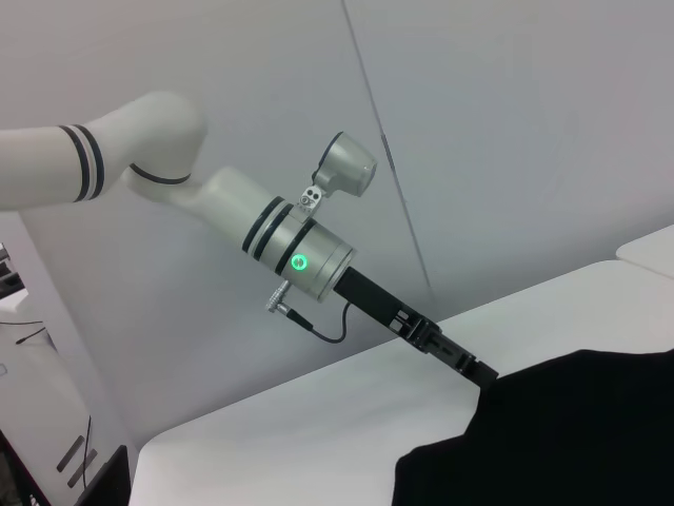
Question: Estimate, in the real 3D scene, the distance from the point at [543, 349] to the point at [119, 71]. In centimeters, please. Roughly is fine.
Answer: Around 51 cm, point to point.

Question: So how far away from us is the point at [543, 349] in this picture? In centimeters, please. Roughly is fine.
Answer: The camera is 61 cm from the point at [543, 349].

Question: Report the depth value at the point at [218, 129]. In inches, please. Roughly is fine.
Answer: 27 in from the camera.

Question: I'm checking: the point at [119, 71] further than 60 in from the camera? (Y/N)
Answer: N

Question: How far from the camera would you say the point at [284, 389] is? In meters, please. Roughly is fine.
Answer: That's 0.72 m.

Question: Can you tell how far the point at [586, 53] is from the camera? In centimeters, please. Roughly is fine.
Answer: Close to 74 cm.

